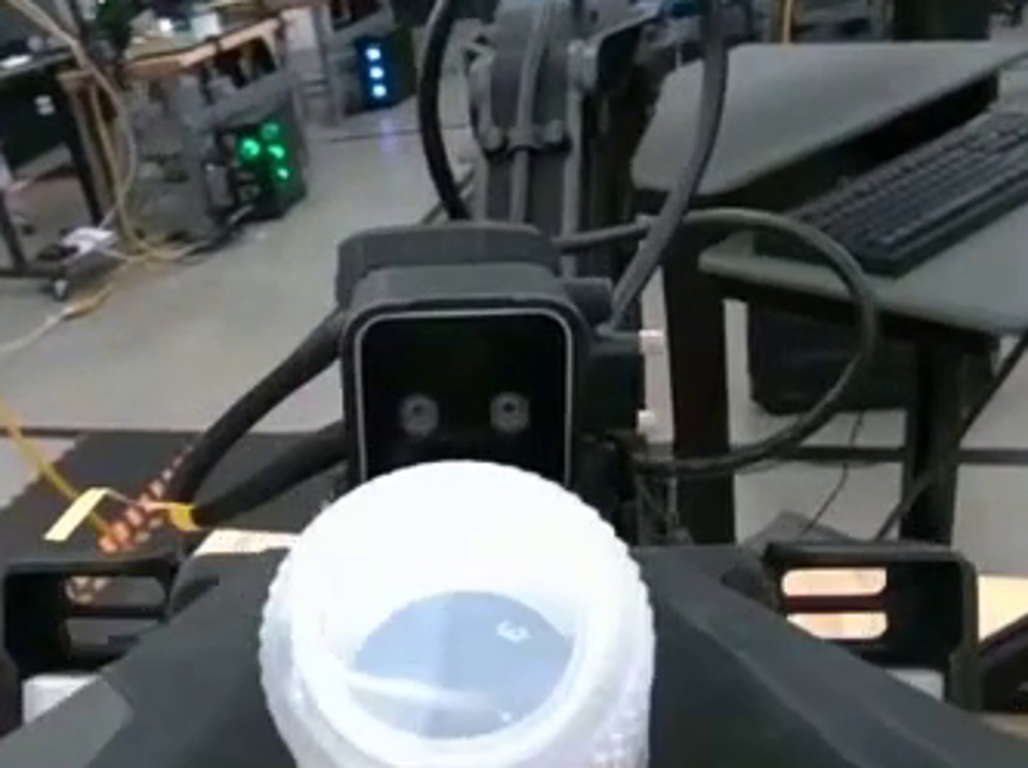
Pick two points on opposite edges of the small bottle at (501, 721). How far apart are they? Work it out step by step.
True span ≈ 3.0 cm
Edges: (276, 721), (646, 721)
Span in pixels = 646 − 276 = 370 px
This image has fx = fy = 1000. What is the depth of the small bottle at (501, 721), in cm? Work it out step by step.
Distance from the camera = focal length × true span ÷ span in pixels = 1000 × 3.0 ÷ 370 = 8.1 cm
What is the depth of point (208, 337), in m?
3.788
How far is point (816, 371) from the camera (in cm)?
232.9
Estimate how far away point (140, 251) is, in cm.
494.3
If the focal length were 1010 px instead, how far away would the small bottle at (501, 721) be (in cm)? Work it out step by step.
Distance from the camera = focal length × true span ÷ span in pixels = 1010 × 3.0 ÷ 370 = 8.2 cm
